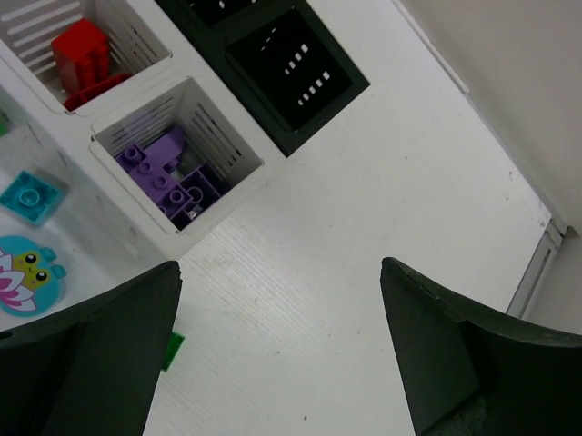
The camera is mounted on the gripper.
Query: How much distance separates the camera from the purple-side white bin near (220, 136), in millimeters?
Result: 263 mm
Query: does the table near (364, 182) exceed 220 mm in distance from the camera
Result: Yes
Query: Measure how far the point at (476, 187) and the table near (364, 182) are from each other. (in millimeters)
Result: 203 mm
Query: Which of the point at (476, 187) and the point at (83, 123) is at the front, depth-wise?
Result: The point at (83, 123)
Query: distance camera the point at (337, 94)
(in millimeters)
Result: 291 mm
